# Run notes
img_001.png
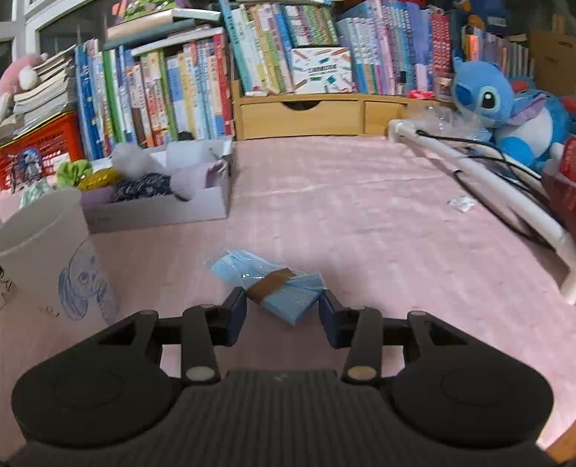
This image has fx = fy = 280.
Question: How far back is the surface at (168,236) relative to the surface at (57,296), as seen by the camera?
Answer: 133 millimetres

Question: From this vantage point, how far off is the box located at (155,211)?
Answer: 256 millimetres

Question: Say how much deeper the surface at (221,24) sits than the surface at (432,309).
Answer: 268 millimetres

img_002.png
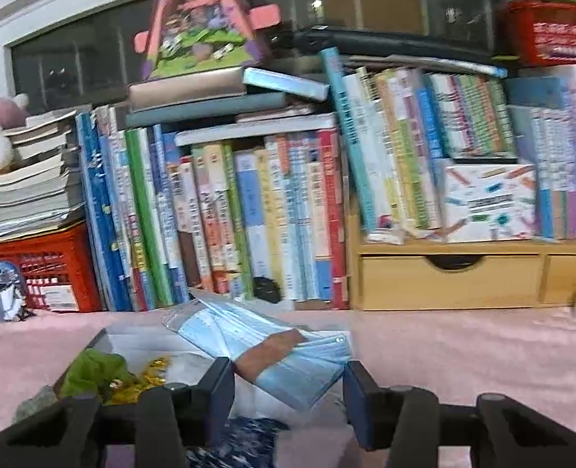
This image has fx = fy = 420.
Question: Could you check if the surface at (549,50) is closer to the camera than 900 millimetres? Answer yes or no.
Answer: yes

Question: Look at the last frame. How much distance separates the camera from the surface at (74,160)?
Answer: 518 millimetres

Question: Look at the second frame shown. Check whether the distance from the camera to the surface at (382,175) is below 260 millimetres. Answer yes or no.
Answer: no

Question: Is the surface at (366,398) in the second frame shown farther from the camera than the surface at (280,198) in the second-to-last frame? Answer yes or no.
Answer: no

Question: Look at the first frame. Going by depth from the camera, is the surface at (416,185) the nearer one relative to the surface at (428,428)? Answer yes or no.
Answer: no

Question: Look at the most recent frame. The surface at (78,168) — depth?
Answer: 521 millimetres

